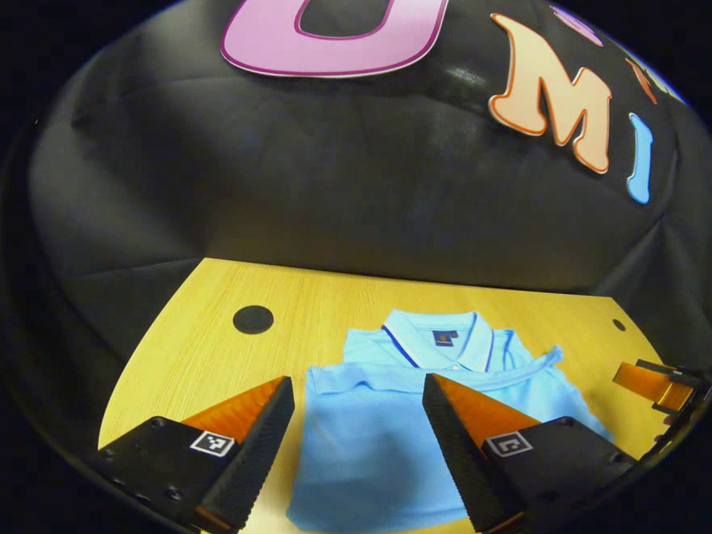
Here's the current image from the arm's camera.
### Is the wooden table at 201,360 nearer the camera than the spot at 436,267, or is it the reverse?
wooden table at 201,360

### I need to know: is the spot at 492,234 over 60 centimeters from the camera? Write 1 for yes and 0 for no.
0

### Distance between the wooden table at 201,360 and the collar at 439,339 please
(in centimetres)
29.4

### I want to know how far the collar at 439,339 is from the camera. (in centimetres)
31.5

